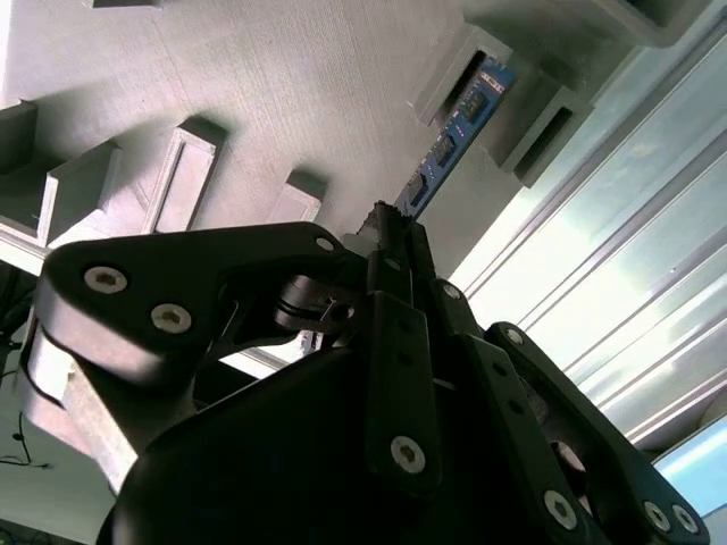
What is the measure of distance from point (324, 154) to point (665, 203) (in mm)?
155

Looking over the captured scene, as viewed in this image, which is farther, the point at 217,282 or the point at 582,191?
the point at 582,191

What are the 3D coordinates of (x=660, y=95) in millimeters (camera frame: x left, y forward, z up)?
(-120, 178, 69)

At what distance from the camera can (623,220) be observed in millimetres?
207

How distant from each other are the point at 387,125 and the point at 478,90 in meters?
0.047

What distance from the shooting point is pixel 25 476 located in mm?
1615

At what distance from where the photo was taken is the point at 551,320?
9.42 inches

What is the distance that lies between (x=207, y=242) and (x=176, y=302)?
2.2cm

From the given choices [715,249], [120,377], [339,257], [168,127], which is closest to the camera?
[120,377]

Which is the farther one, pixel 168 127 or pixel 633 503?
pixel 168 127

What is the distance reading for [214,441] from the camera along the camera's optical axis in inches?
2.45

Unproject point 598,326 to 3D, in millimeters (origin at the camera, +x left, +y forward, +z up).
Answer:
(-127, 240, -31)

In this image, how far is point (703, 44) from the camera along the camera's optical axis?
0.553 ft

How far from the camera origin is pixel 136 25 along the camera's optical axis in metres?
0.166

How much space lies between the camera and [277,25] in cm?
16.5

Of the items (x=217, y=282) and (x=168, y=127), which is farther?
(x=168, y=127)

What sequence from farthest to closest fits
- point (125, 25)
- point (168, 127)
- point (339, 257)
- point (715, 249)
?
point (715, 249)
point (168, 127)
point (125, 25)
point (339, 257)

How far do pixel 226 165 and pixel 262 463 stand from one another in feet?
0.515

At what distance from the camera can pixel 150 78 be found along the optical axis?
17.7cm

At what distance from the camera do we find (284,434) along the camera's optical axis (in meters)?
0.068

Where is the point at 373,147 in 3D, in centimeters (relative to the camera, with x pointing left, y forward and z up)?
(-0.5, 18.8, 5.1)

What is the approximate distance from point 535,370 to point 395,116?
11.4 centimetres

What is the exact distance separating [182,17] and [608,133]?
17.5 cm
